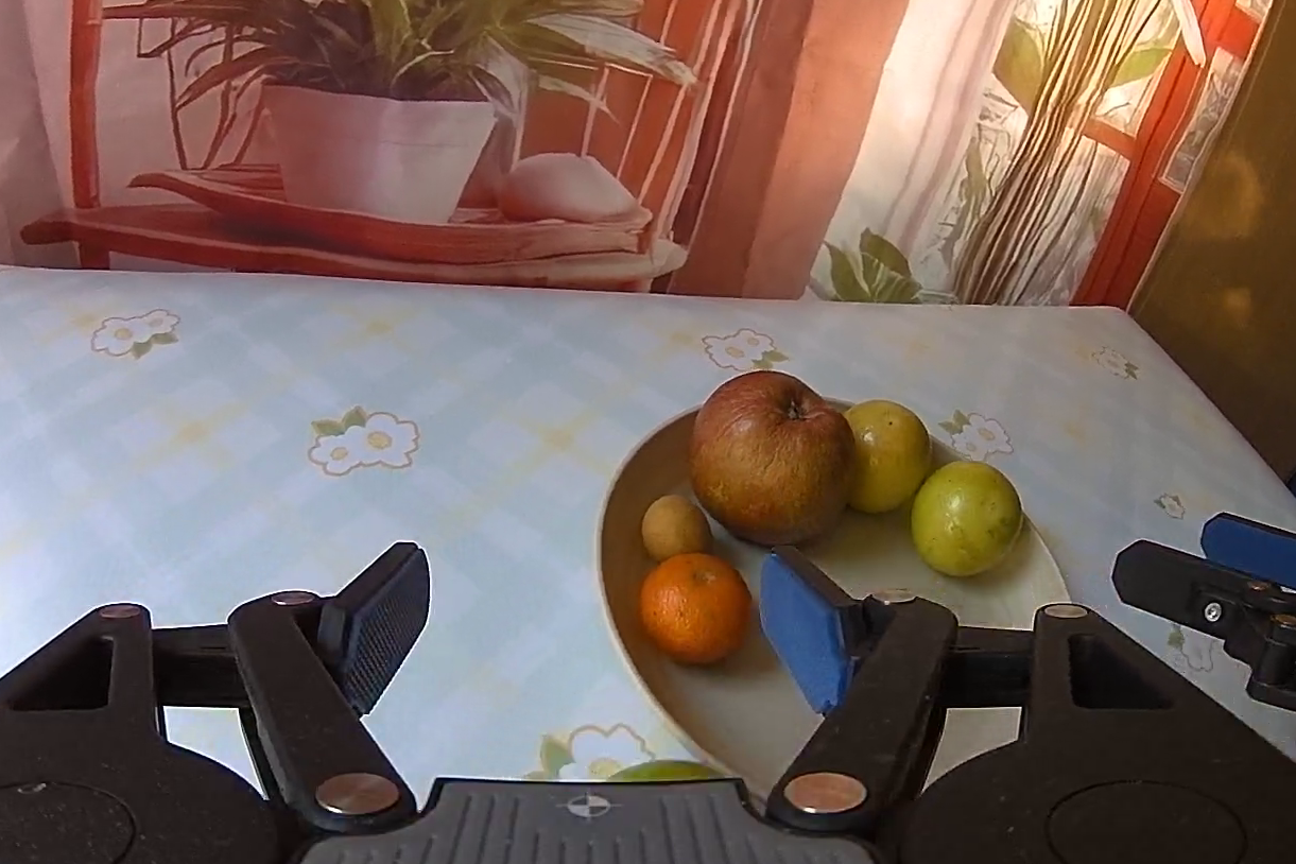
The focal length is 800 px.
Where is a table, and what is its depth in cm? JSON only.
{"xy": [183, 418], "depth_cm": 30.2}
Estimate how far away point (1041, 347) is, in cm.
47.9
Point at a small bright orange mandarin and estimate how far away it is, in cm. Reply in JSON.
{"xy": [694, 607], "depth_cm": 24.2}
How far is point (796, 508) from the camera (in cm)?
27.5
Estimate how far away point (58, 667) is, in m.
0.073
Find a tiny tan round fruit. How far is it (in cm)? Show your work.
Pixel: (675, 526)
Edges: (641, 533), (706, 520)
Span in pixels = √((706 - 641)² + (533 - 520)²) = 66 px
Real span ≈ 2.3 cm
Depth = focal length × real span / span in pixels = 800 × 2.3 / 66 = 27.9 cm
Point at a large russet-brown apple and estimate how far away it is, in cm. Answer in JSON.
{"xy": [772, 455], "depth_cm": 27.2}
